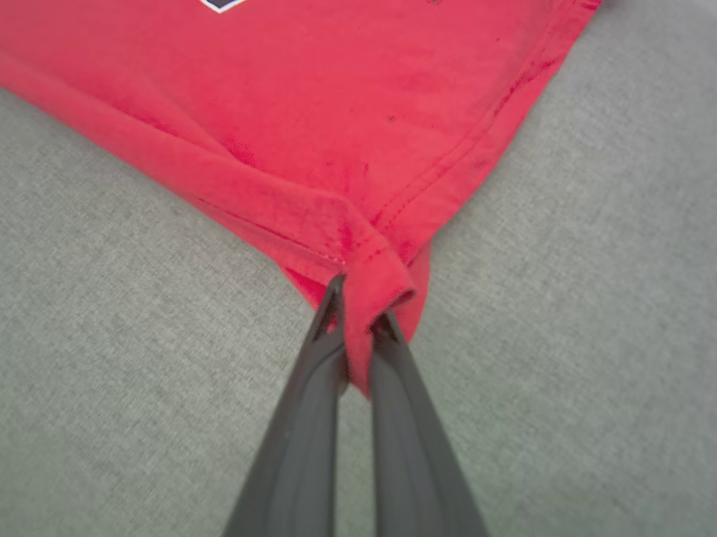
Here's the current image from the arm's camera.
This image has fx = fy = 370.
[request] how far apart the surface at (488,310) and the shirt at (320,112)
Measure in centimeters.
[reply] Looks like 11.5 cm.
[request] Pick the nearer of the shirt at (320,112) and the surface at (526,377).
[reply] The surface at (526,377), by the look of it.
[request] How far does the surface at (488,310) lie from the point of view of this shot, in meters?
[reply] 0.147 m from the camera.
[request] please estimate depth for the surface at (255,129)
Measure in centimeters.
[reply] Somewhere near 16.5 cm.
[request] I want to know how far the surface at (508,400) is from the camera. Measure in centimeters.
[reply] It's about 14.0 cm away.
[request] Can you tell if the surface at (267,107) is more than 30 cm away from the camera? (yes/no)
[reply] No
